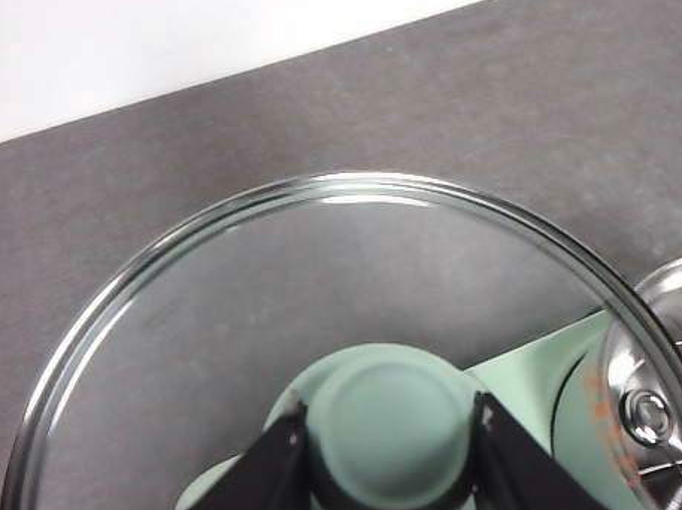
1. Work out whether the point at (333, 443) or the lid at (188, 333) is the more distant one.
lid at (188, 333)
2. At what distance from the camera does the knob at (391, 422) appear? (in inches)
4.5
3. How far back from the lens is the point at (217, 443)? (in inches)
16.3
